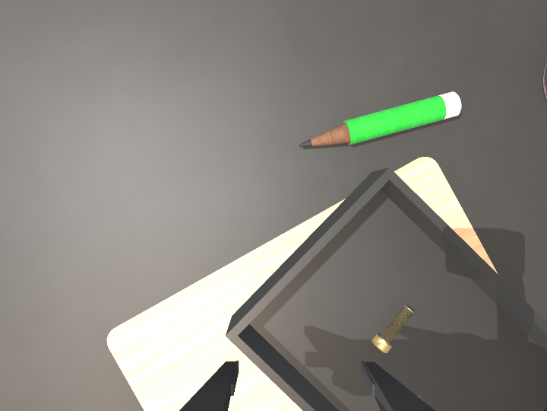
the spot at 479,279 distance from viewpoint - 26cm
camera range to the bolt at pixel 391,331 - 26cm
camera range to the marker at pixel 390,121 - 26cm
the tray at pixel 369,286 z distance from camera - 27cm
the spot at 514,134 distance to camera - 28cm
